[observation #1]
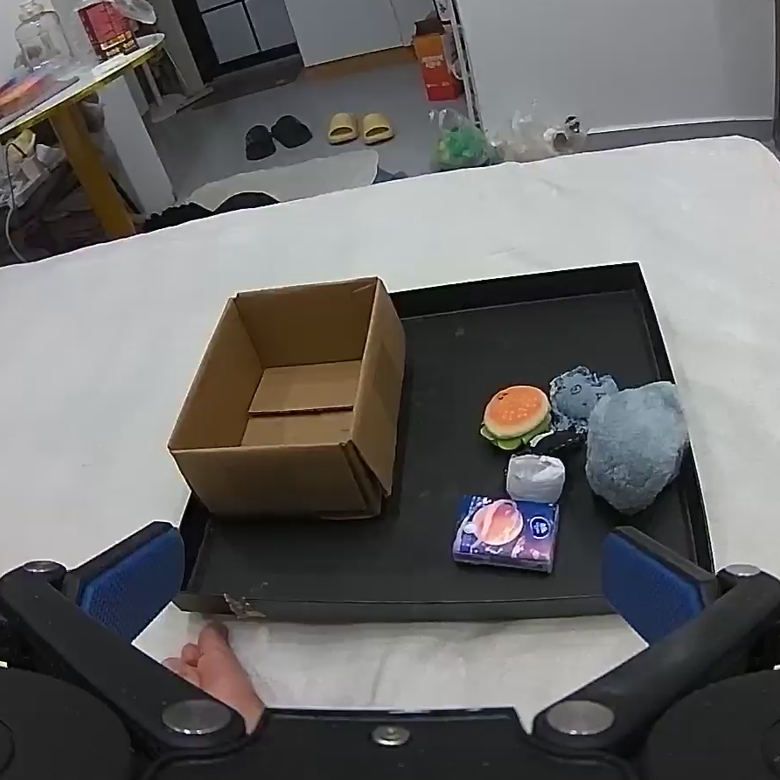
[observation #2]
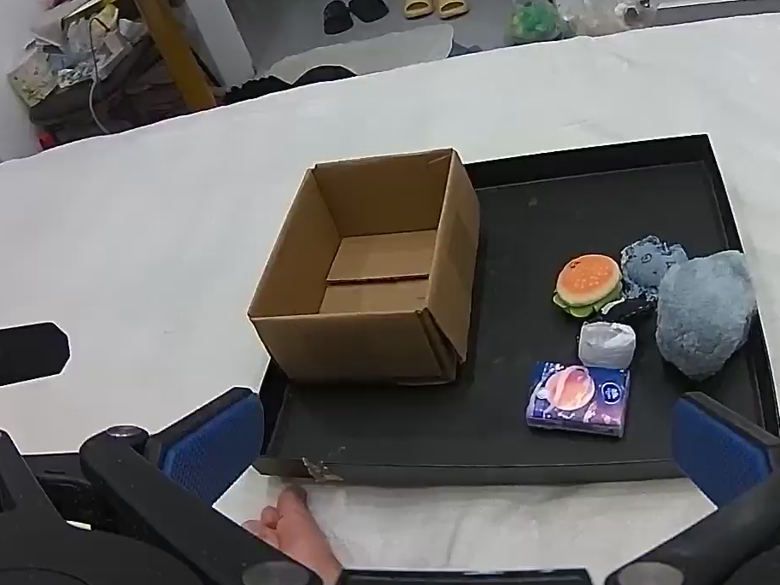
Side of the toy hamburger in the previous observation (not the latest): right.
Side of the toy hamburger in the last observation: right.
